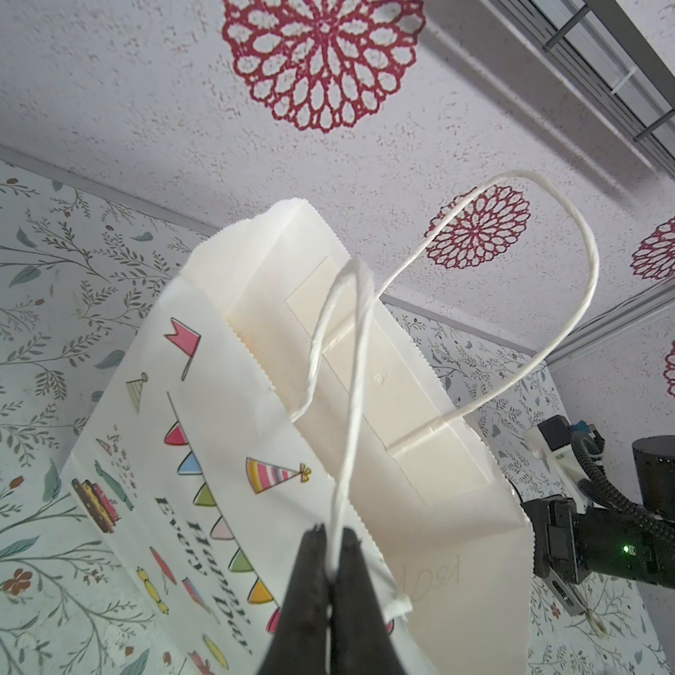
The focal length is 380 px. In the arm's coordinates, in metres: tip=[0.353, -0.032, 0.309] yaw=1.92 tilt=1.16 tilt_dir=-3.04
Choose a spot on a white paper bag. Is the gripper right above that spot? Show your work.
White paper bag: pixel (230, 450)
Going straight down, the gripper lands at: (138, 608)
Gap right in the picture: about -0.012 m (measured in the arm's xy plane; from this camera angle, the point appears right of the landing spot)
Gap up in the picture: about 0.041 m
Picture right, in the arm's axes = (cos(yaw), sin(yaw)) = (cos(1.92), sin(1.92)) = (-0.342, 0.940)
Picture up, in the arm's axes = (-sin(yaw), cos(yaw)) = (-0.940, -0.342)
Move = gap right * picture right + gap up * picture up = -0.012 * (-0.342, 0.940) + 0.041 * (-0.940, -0.342) = (-0.034, -0.025) m
Goal = tip + move = (0.353, -0.032) + (-0.034, -0.025) = (0.319, -0.057) m
Distance to move = sqrt((-0.034)^2 + (-0.025)^2) = 0.042 m
Lined up (within 0.02 m)? 0.042 >= 0.02, so no
